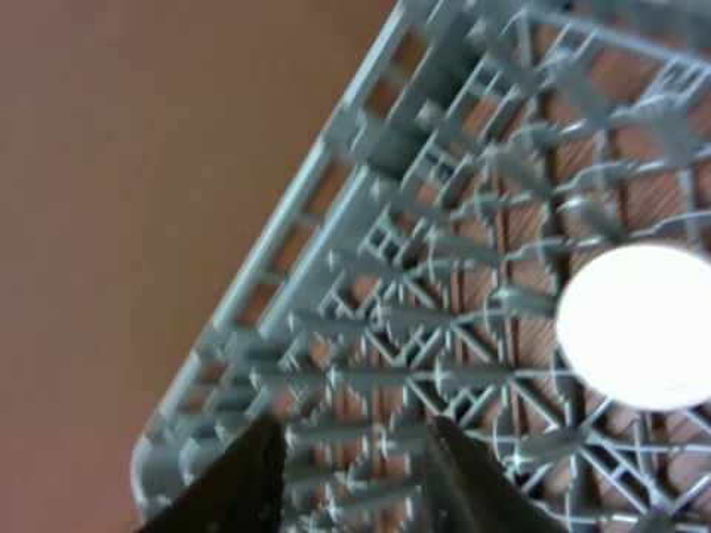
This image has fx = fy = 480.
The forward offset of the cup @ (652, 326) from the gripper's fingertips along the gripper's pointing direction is 7.7 cm.
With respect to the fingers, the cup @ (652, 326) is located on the right.
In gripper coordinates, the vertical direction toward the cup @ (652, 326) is down.
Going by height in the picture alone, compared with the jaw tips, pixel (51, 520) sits lower.
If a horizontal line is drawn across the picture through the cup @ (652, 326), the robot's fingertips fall below it.
